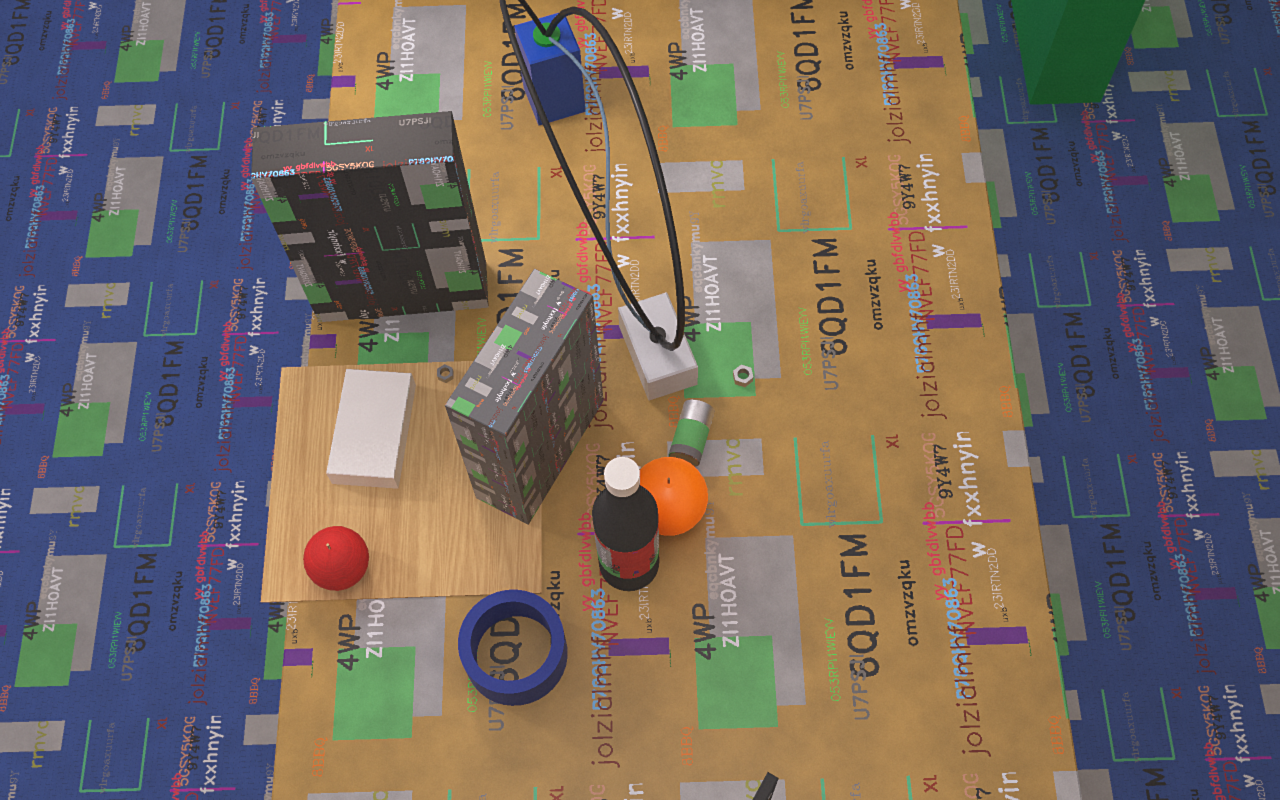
Can the hand, opened 0.09 m, get around the box @ x=373, y=214? Return a boolean. -> false
I need the actual distance from the roll of tape @ x=495, y=613 to the box @ x=373, y=214, not the on-screen one. -> 0.40 m
What's the range from the camera to the box @ x=373, y=214? -> 1.36 m
